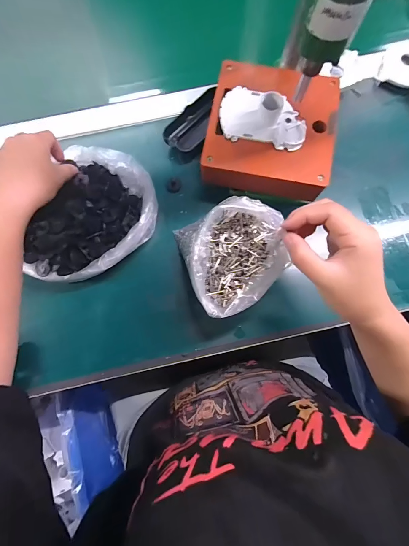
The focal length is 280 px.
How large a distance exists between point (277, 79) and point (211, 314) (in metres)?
0.32

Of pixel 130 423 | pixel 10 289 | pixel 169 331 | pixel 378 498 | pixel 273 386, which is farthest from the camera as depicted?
pixel 130 423

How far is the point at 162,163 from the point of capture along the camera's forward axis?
16.63 inches

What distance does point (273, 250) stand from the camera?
29.8 centimetres

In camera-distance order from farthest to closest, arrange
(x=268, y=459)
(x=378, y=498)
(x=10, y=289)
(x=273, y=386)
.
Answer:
1. (x=273, y=386)
2. (x=10, y=289)
3. (x=268, y=459)
4. (x=378, y=498)

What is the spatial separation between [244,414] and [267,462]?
0.09 metres

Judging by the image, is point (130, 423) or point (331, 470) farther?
point (130, 423)

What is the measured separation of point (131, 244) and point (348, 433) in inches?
11.49

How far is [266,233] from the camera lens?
30.0 cm

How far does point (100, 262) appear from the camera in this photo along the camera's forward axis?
0.34m

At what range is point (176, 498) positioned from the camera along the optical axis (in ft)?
0.59

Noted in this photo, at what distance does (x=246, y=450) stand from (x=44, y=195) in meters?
0.30

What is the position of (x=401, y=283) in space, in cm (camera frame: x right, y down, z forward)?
(26.2, 1.4, 37.7)

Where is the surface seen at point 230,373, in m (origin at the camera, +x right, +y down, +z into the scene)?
(0.035, 0.136, 0.384)

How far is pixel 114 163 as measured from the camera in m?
0.38

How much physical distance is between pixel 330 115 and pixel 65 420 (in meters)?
0.60

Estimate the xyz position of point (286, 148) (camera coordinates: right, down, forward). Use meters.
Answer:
(0.096, -0.146, 0.333)

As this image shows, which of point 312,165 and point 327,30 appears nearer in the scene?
point 327,30

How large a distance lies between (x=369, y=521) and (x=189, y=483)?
110mm

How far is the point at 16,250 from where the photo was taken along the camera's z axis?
0.27 meters

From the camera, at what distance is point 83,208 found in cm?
35.0

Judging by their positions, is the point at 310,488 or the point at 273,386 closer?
the point at 310,488

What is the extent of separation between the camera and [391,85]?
1.370 ft
